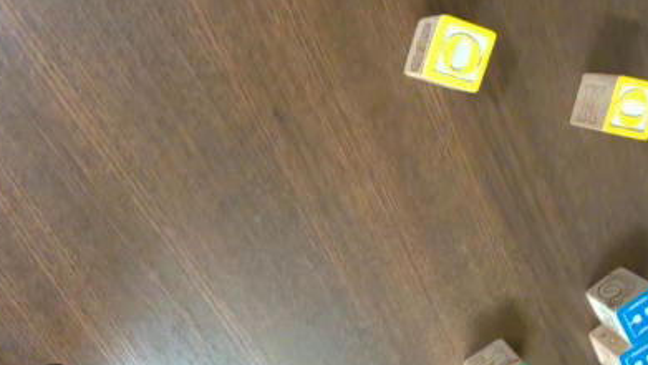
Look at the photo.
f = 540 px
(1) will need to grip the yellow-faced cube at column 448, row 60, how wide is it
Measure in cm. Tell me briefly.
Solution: Something like 4.0 centimeters.
